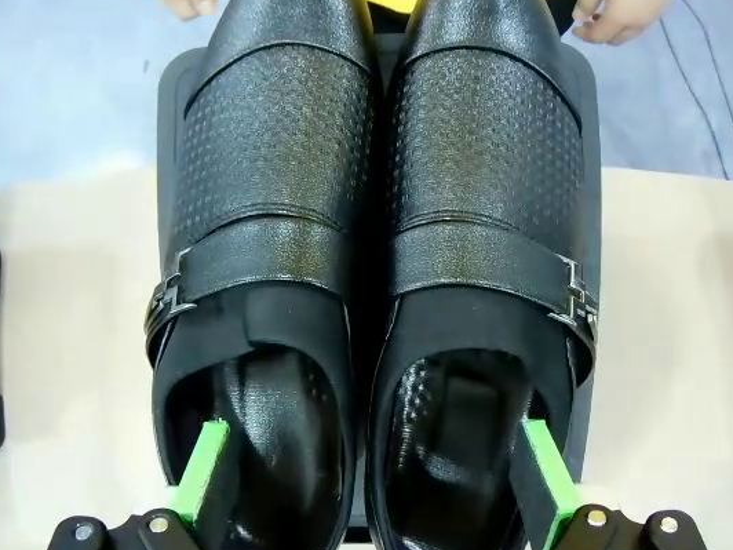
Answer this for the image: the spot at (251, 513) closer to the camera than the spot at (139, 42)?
Yep
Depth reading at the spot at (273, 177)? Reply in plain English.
From where the picture was taken, the spot at (273, 177) is about 14.9 cm away.
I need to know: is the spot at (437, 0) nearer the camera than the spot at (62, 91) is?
Yep
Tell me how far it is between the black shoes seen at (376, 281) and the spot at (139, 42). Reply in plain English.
A straight line from the black shoes seen at (376, 281) to the spot at (139, 42) would be 161.1 cm long.
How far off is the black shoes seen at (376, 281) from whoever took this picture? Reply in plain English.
From the viewpoint of this photo, the black shoes seen at (376, 281) is 15.5 cm away.
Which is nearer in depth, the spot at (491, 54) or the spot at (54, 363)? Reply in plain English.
Of the spot at (491, 54) and the spot at (54, 363), the lower depth value goes to the spot at (491, 54).
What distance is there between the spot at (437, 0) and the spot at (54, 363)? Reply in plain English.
The direct distance between the spot at (437, 0) and the spot at (54, 363) works out to 34.0 cm.
